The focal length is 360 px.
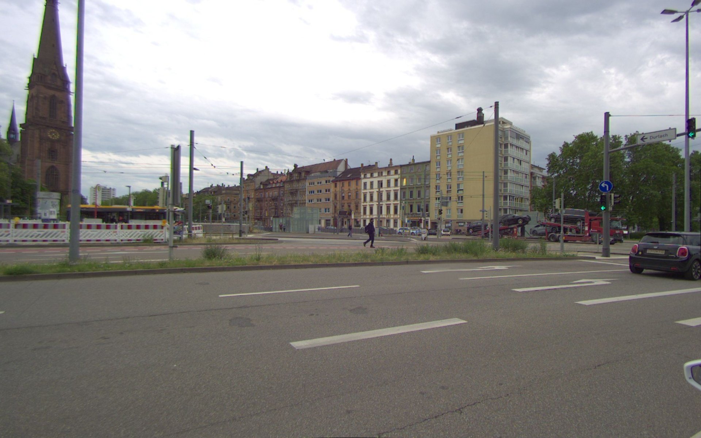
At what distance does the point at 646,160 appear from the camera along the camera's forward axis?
213ft

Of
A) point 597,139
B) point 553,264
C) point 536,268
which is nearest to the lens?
point 536,268

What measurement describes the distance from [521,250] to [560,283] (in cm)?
899

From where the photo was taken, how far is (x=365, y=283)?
805 cm

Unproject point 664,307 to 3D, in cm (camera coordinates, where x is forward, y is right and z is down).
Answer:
(661, 572, 152)

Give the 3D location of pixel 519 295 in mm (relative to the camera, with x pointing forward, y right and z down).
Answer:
(7341, 3395, 1455)

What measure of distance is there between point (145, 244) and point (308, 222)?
132 feet

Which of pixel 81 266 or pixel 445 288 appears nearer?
pixel 445 288

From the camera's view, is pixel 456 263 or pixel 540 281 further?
pixel 456 263

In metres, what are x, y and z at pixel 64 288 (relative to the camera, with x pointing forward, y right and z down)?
(6.61, -5.30, 1.19)

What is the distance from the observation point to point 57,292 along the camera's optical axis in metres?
6.38

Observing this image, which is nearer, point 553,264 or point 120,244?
point 553,264

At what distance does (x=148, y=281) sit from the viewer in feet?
24.9

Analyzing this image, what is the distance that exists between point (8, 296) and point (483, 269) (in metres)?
10.9

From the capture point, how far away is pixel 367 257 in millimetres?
12004

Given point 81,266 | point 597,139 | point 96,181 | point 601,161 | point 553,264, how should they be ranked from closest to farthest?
point 81,266, point 553,264, point 96,181, point 601,161, point 597,139

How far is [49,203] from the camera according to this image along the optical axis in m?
21.9

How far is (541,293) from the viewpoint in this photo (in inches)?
297

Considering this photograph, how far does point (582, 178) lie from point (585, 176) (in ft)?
4.69

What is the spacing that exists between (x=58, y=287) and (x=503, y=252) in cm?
1452

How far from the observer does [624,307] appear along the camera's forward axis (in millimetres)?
6602

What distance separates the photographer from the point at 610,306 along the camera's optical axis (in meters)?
6.56

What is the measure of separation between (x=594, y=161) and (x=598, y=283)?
66.1m
